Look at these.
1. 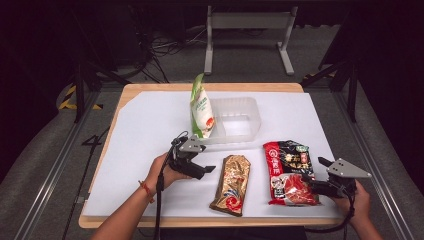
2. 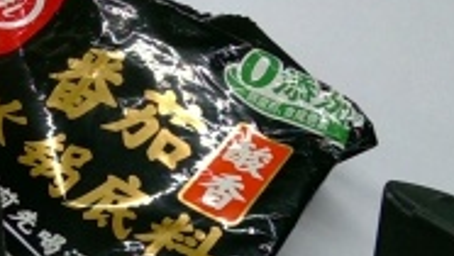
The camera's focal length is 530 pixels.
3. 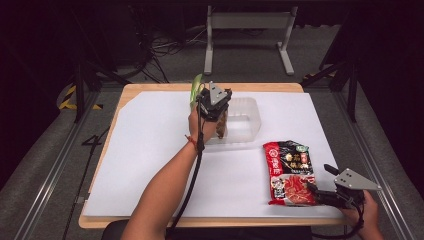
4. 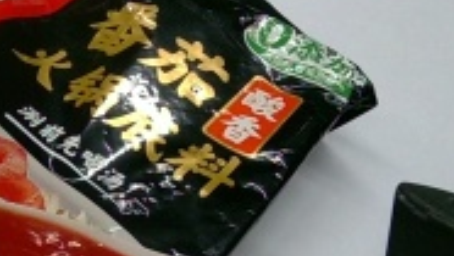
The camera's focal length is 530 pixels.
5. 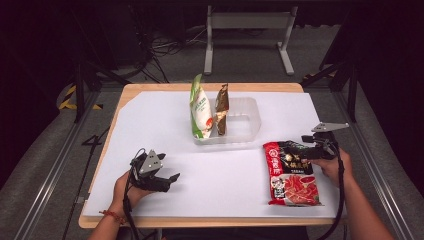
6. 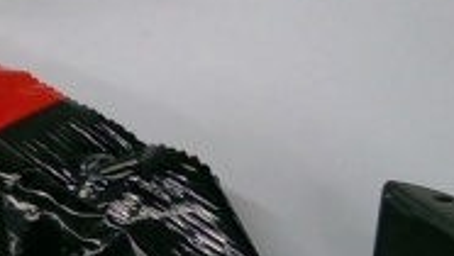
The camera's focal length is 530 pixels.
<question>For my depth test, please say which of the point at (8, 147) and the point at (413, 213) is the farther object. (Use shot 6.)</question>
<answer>point at (8, 147)</answer>
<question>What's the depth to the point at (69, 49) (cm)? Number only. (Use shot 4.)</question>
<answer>16.1</answer>
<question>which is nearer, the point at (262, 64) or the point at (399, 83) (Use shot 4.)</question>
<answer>point at (262, 64)</answer>
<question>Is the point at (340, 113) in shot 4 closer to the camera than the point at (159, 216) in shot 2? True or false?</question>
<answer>False</answer>
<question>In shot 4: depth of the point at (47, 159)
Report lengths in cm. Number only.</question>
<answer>12.8</answer>
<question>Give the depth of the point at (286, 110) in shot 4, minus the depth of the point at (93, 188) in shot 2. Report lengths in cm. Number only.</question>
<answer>3.9</answer>
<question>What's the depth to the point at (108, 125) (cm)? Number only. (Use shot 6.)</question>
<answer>12.7</answer>
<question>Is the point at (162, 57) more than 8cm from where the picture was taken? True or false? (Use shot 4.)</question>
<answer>True</answer>
